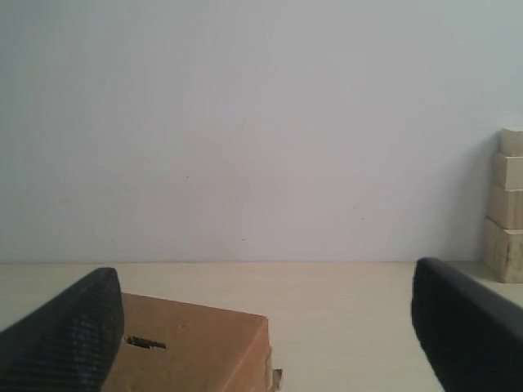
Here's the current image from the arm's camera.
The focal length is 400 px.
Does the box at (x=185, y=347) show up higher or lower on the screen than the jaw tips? The box at (x=185, y=347) is lower in the photo.
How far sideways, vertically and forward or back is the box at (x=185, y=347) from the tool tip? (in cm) I'd say 6.2 cm left, 17.8 cm down and 17.1 cm forward.
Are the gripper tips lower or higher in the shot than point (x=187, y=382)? The gripper tips are higher in the shot.
